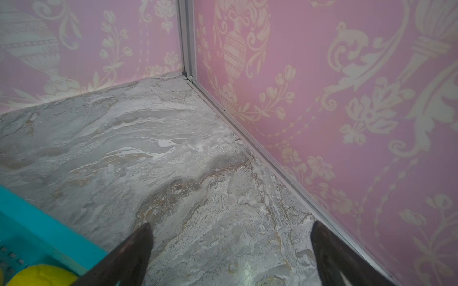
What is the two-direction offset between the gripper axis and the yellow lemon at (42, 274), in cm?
left by 18.4, down by 9.5
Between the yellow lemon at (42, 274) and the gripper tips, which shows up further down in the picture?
the yellow lemon at (42, 274)
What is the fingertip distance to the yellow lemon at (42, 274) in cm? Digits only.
20.9
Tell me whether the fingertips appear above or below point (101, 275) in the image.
above
